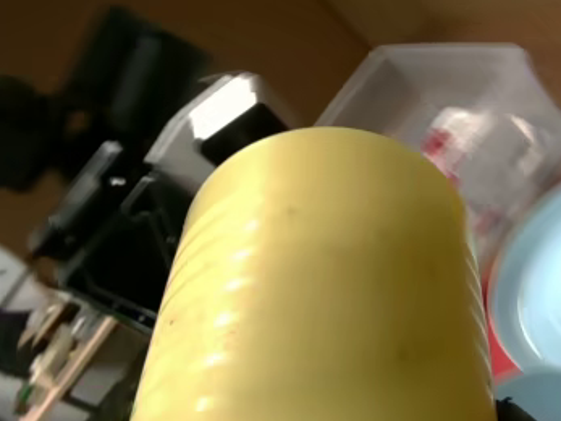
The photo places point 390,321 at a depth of 75 millimeters.
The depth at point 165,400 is 75 millimeters.
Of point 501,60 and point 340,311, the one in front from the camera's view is point 340,311.
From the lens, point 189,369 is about 76 millimeters away.
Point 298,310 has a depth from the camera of 75 millimeters.
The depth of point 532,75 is 430 millimeters.
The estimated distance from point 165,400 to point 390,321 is 34 millimeters.
